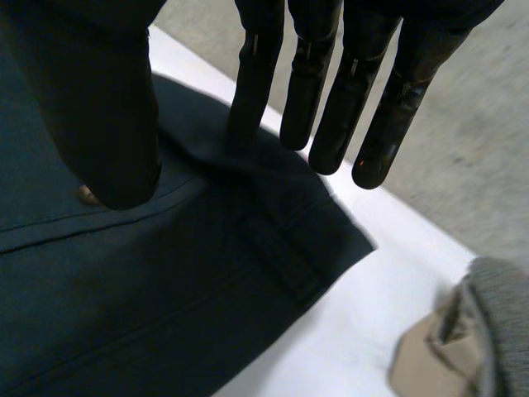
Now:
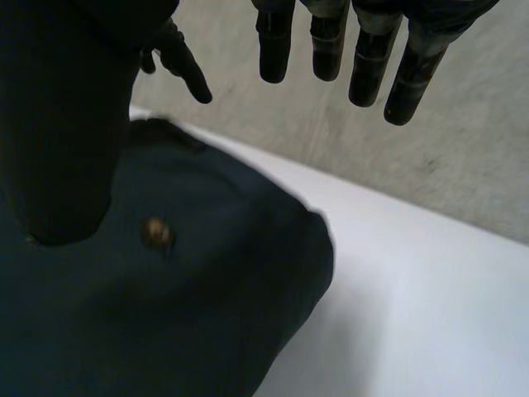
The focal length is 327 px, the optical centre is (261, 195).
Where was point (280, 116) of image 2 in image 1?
[221, 23]
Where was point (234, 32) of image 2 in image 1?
out of view
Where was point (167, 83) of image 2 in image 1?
out of view
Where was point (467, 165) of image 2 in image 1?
[370, 120]
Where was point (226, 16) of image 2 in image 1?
out of view
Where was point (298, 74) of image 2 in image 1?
out of view
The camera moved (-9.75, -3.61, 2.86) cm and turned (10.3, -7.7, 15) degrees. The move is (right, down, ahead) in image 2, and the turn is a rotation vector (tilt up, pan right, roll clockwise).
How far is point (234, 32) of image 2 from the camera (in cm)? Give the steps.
In image 1: out of view, so can't triangulate
Depth by eye ≈ 65.9 cm
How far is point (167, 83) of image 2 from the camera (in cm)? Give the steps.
In image 1: out of view, so can't triangulate
Depth by eye ≈ 77.5 cm
